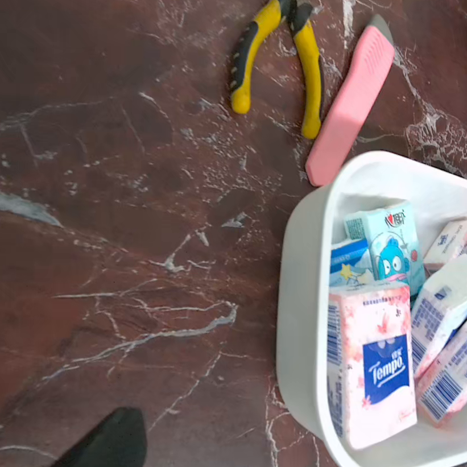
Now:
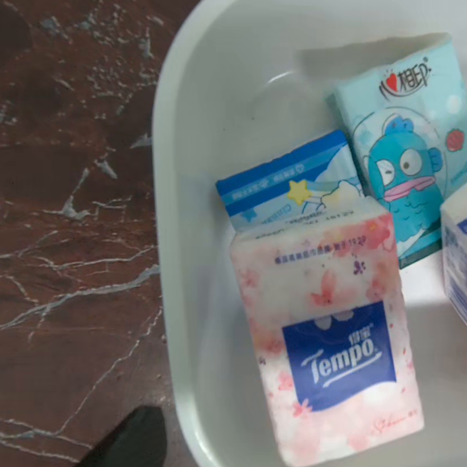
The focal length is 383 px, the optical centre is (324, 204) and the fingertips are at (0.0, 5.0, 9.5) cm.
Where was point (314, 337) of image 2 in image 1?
[376, 352]
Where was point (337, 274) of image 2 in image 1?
[389, 315]
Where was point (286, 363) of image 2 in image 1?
[362, 369]
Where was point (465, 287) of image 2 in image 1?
[423, 338]
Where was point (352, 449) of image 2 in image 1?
[388, 432]
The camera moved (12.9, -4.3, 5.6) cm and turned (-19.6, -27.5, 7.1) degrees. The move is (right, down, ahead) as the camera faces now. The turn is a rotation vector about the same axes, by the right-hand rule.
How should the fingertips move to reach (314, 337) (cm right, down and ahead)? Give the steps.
Same point in image 1: (376, 352)
Lens distortion: small
Corrected for the turn = (376, 352) rotated by (19.6, 27.5, -7.1) degrees = (596, 207)
Parallax in x = 596 − 314 = 282 px
Pixels from centre = 596 − 324 = 272 px
Depth = (focal length × move right − pixels from centre × move ahead) ÷ parallax = (383 × 12.9 − 272 × 5.6) ÷ 282 = (4940.7 − 1523.2) ÷ 282 = 3417.5 ÷ 282 = 12.1 cm
Right of the camera ≈ -0.3 cm
Down from the camera ≈ 3.9 cm
From the fingertips = (right, down, depth) − fingertips = (-0.3, 3.9, 12.1) − (0.0, 5.0, 9.5) = (-0.3, -1.1, 2.6) cm
Between the fingers? no
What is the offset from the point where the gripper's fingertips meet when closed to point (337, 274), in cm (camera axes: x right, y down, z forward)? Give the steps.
Same point in image 1: (389, 315)
Lens distortion: small
Corrected for the turn = (389, 315) rotated by (19.6, 27.5, -7.1) degrees = (616, 165)
Parallax in x = 616 − 337 = 279 px
Pixels from centre = 616 − 324 = 292 px
Depth = (focal length × move right − pixels from centre × move ahead) ÷ parallax = (383 × 12.9 − 292 × 5.6) ÷ 279 = (4940.7 − 1635.2) ÷ 279 = 3305.5 ÷ 279 = 11.8 cm
Right of the camera ≈ 0.4 cm
Down from the camera ≈ 2.0 cm
From the fingertips = (right, down, depth) − fingertips = (0.4, 2.0, 11.8) − (0.0, 5.0, 9.5) = (0.4, -3.0, 2.3) cm
Between the fingers? no
